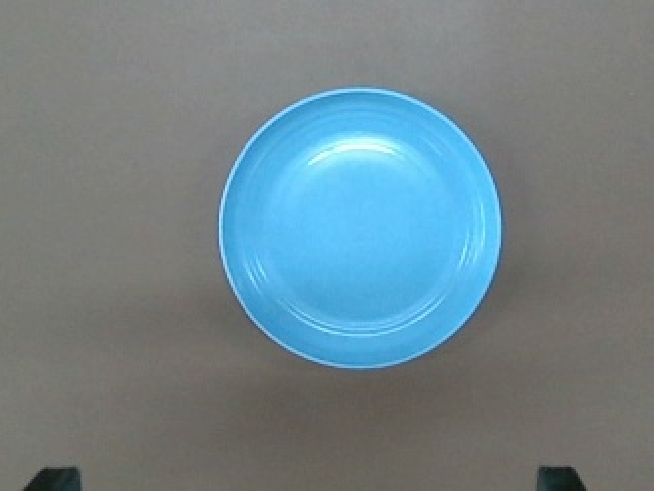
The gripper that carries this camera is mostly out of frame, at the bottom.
Operator: How much up-down offset separates the blue plate at <360, 203> from the TCP's approach line in the tool frame? Reply in plain English.
Robot: Jog 20 millimetres up.
Operator: Given the gripper's current pointing direction, how far ahead of the fingertips is the blue plate at <360, 203>? Reply in plain English.
Robot: Roughly 395 millimetres ahead of the tips.
Operator: left or right for the blue plate at <360, 203>
Reply in plain English.
Robot: right
